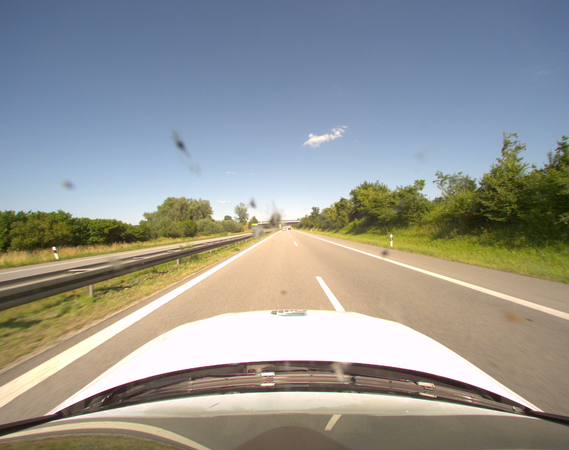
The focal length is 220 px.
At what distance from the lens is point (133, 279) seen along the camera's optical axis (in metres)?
6.54

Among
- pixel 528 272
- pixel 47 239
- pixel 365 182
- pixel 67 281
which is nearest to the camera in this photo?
pixel 67 281

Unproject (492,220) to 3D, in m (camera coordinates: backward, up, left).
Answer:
(-12.41, 0.25, -11.75)

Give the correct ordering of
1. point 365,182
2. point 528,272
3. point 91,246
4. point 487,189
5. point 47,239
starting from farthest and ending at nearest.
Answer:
point 365,182
point 91,246
point 47,239
point 487,189
point 528,272

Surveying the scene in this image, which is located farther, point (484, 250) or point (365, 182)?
point (365, 182)

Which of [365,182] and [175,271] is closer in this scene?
[175,271]

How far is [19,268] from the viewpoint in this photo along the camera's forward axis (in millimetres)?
12308

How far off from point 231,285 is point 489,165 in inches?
786

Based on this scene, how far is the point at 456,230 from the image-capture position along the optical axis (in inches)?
569

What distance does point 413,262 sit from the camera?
30.1 ft

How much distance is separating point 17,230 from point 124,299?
92.5ft

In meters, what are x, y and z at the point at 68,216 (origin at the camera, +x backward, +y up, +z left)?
(-26.93, 0.96, 26.05)

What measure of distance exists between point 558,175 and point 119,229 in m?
43.5

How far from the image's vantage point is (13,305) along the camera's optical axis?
10.7 feet

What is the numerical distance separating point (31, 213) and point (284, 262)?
3153 centimetres

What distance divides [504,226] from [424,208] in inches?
305

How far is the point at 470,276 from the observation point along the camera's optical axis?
20.8 ft

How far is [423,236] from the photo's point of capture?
17.2m

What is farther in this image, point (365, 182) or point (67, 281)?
point (365, 182)

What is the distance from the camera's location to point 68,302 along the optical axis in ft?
15.0

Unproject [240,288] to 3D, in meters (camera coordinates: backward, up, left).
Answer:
(-5.59, -1.59, 1.10)

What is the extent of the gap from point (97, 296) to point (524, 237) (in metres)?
16.4

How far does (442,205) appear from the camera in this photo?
765 inches
